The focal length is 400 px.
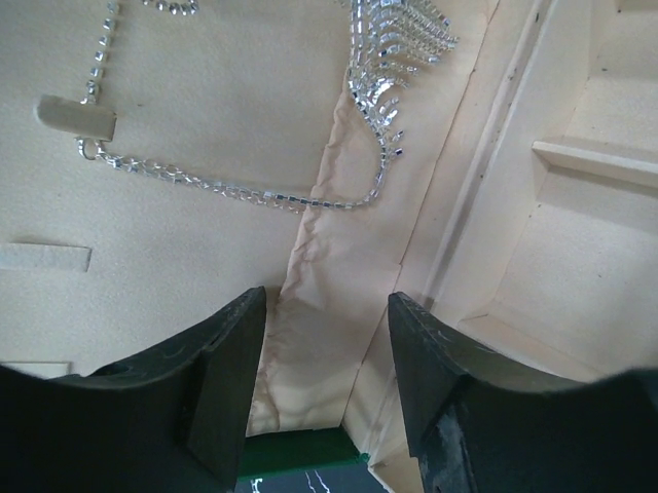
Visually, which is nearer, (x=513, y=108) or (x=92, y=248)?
(x=92, y=248)

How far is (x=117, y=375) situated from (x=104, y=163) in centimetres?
7.0

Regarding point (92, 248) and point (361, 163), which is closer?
point (92, 248)

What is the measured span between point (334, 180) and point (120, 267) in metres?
0.08

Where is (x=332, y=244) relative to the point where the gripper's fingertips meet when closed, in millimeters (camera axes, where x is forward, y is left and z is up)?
(3, -3, 21)

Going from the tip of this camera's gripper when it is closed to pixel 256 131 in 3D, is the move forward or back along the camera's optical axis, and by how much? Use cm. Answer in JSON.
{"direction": "back", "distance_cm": 2.0}

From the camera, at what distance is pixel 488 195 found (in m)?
0.15

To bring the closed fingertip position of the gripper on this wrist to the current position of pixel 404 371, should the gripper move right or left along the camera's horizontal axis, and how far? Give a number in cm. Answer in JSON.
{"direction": "right", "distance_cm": 2.3}

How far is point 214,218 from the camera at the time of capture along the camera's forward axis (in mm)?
133

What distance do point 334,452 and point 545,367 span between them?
0.322 feet

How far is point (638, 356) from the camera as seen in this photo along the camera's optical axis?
0.512ft

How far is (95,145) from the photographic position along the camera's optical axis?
0.358ft

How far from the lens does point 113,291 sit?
0.13 metres

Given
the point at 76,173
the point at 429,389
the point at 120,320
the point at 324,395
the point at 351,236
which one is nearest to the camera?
the point at 429,389

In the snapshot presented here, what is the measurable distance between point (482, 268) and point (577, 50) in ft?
0.31

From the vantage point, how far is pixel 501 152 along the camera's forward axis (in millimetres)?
146

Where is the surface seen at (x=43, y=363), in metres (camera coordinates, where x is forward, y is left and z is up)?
(0.123, 0.089, -0.035)

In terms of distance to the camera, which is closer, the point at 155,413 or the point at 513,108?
the point at 155,413

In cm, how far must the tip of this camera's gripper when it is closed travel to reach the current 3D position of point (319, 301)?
0.9

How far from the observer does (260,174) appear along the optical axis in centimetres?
13.5

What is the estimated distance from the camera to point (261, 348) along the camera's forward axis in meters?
0.16

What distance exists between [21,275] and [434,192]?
0.14 m

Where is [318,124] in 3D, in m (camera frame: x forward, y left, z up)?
(0.138, 0.004, 0.043)

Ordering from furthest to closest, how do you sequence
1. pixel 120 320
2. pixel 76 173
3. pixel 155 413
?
pixel 120 320
pixel 76 173
pixel 155 413

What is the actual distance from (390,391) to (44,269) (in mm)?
134

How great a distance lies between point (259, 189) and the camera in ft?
0.45

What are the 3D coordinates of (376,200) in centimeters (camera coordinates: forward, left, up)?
(15.1, -1.7, 1.9)
